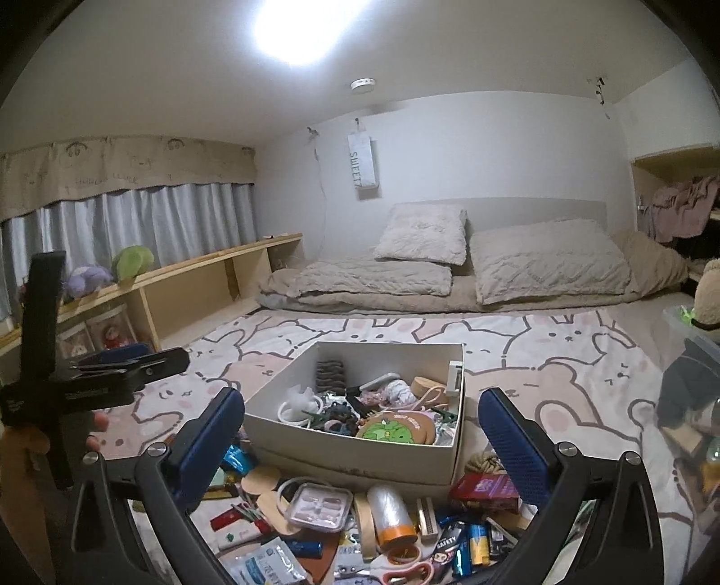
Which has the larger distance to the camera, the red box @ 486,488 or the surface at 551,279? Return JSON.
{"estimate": "surface at 551,279"}
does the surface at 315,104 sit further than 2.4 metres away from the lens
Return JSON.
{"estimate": false}
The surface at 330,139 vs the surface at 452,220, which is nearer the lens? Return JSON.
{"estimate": "surface at 452,220"}
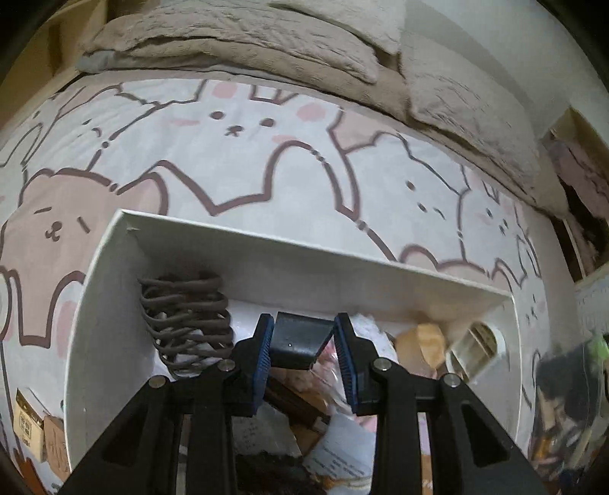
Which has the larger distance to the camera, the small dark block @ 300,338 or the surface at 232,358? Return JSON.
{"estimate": "small dark block @ 300,338"}
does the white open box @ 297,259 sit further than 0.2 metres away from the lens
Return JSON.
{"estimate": false}
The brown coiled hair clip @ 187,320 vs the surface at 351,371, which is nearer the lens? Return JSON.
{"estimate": "surface at 351,371"}
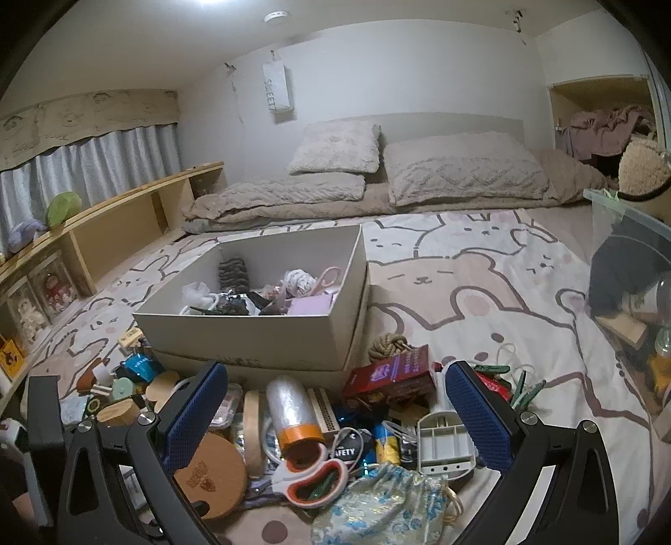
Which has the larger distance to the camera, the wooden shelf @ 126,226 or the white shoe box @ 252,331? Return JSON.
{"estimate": "wooden shelf"}
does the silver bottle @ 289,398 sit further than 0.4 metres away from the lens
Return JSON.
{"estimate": false}
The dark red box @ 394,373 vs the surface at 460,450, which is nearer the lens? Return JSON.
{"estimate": "surface at 460,450"}
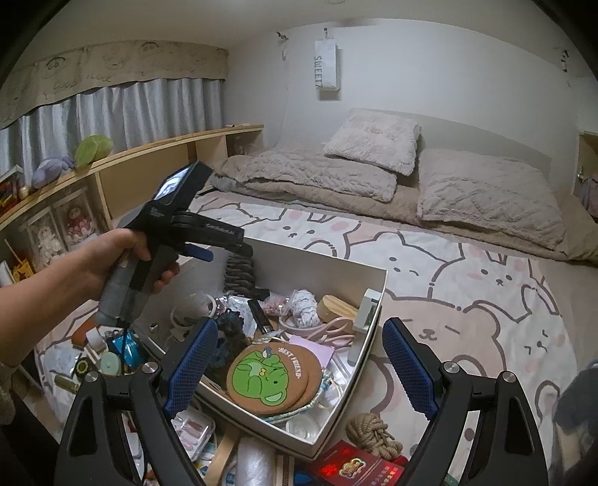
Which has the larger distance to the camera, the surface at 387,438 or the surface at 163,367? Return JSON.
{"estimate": "surface at 387,438"}
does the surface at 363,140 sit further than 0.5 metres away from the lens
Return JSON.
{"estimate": true}
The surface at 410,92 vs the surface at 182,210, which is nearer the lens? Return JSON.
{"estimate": "surface at 182,210"}
